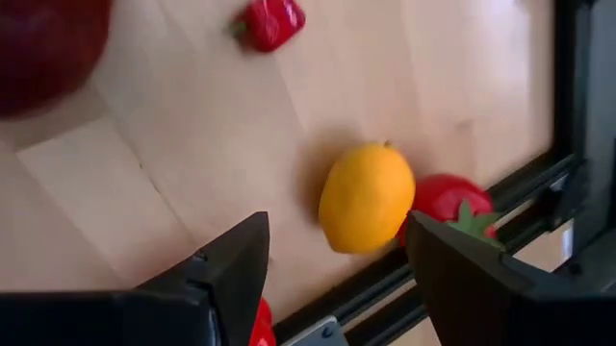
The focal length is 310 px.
Would a person carrying the orange-yellow lemon-shaped fruit seen at (365, 196) over to the small red chili pepper seen at (270, 24) have to move it toward the right or the left side of the photo?
left
gripper right or left of the red tomato seen at (449, 201)?
left
The red tomato seen at (449, 201) won't move. To reach it, does the small red chili pepper seen at (270, 24) go up or down in the image?
down
relative to the orange-yellow lemon-shaped fruit seen at (365, 196), is the small red chili pepper seen at (270, 24) down or up in the photo
up
